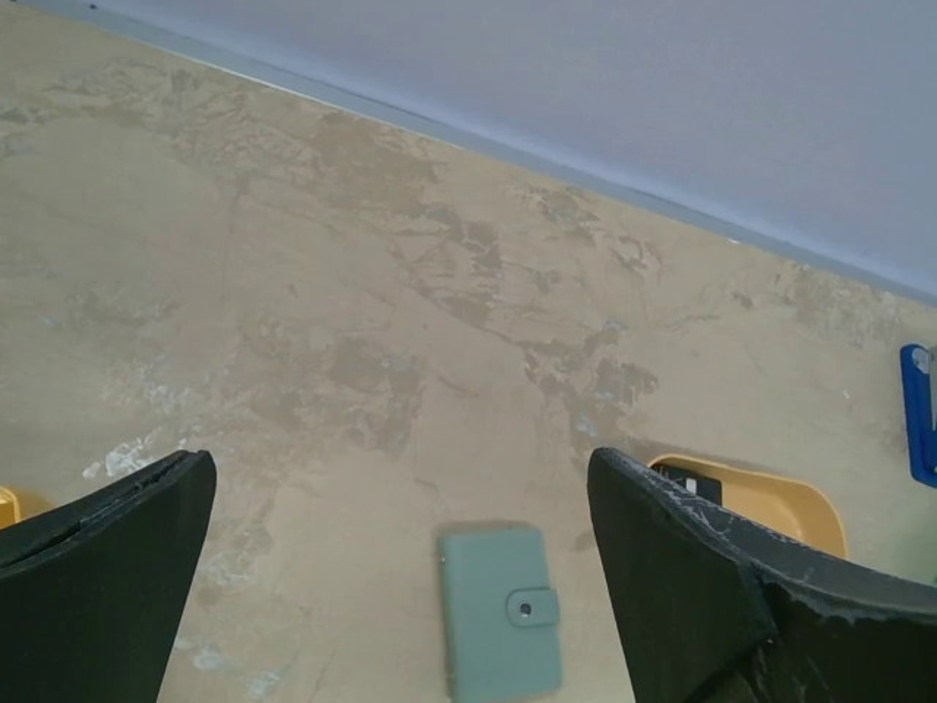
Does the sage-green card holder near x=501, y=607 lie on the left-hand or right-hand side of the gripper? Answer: right
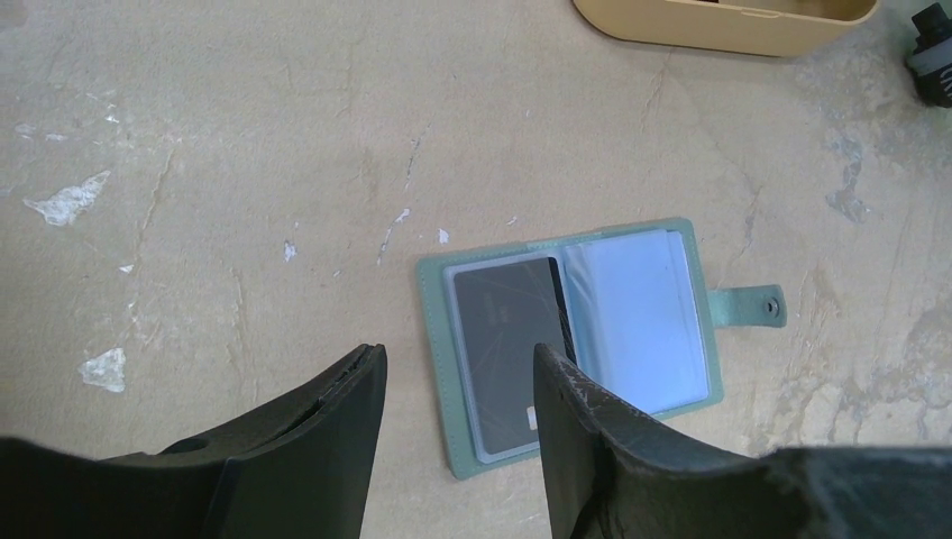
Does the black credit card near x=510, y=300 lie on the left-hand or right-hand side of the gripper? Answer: right
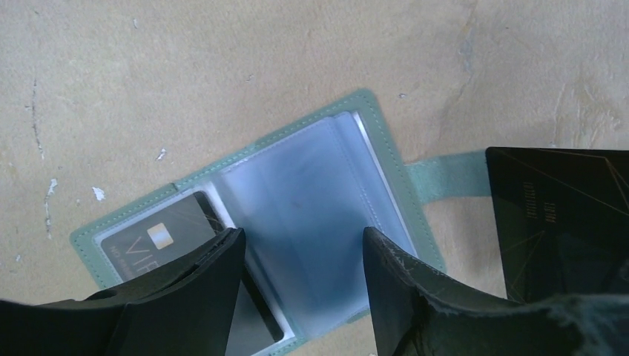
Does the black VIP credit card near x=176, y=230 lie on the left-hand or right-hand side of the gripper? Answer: left
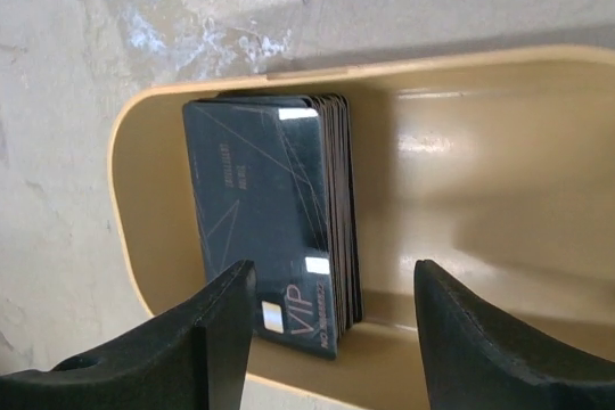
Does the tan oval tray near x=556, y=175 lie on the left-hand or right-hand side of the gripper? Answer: right
